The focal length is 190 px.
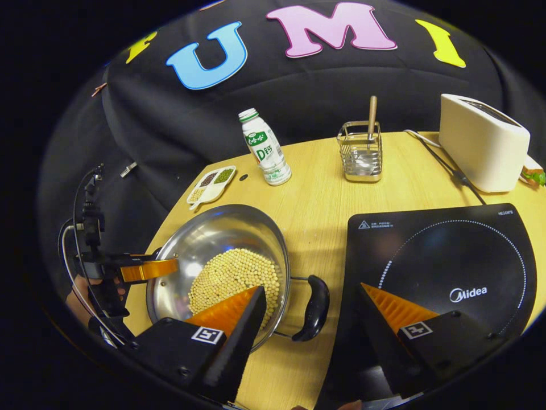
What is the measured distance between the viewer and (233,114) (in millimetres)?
628

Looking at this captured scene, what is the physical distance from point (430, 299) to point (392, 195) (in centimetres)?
22.1

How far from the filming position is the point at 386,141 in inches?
15.47

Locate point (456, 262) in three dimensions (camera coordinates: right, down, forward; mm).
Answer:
(186, 69, 105)

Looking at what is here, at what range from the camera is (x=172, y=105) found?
55.9 cm

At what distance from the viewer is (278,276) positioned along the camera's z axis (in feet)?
0.722

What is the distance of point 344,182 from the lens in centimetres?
34.3

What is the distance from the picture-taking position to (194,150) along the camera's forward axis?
0.729 meters

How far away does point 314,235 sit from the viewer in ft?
0.933

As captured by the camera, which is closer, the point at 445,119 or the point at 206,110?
the point at 445,119

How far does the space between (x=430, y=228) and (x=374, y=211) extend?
11.5 cm

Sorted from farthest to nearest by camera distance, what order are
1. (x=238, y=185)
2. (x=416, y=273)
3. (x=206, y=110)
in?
(x=206, y=110) > (x=238, y=185) > (x=416, y=273)

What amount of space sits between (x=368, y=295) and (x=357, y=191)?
0.810ft

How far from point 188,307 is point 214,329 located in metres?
0.228

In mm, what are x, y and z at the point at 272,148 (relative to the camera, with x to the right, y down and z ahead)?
(-4, -134, 366)

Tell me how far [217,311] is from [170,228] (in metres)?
0.475

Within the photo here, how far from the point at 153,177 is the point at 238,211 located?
2.550 feet

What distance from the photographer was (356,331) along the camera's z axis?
11.6 centimetres

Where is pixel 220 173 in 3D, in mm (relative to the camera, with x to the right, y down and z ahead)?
(-175, -114, 572)

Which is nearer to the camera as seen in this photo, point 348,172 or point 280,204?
point 348,172

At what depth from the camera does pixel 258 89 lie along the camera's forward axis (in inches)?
21.05

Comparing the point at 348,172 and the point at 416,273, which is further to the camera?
the point at 348,172

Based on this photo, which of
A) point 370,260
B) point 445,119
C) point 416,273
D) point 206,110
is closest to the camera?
point 416,273
